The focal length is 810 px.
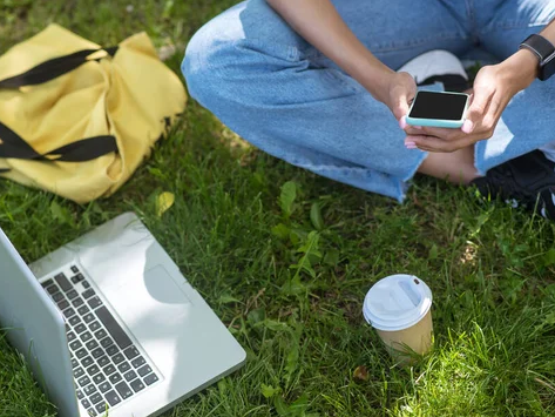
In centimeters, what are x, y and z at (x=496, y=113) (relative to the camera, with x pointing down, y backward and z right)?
(-25, -213, 58)

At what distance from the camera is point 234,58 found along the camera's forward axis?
2.43m

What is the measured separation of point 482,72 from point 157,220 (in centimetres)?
112

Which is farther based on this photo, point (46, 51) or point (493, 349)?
point (46, 51)

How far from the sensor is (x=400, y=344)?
213 cm

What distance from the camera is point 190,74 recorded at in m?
2.54

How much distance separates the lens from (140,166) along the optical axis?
2875mm

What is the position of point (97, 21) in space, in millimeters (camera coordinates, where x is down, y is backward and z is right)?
(-786, -3400, -757)

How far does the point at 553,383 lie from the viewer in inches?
84.1

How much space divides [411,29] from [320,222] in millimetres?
681

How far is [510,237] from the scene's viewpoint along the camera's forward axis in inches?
95.4

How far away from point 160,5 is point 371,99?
55.5 inches

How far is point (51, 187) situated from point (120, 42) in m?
0.75

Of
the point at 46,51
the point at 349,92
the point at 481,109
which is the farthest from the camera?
the point at 46,51

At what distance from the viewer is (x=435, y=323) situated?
2.27 metres

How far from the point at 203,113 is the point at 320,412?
1.26m

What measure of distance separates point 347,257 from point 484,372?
22.5 inches

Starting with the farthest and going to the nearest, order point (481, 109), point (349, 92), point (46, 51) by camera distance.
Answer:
1. point (46, 51)
2. point (349, 92)
3. point (481, 109)

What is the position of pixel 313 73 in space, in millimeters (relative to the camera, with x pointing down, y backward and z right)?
(-405, -2426, 109)

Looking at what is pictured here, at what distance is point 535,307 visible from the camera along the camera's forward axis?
7.48 ft

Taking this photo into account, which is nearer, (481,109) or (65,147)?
(481,109)

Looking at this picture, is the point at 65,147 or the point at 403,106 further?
the point at 65,147

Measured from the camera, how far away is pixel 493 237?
2463mm
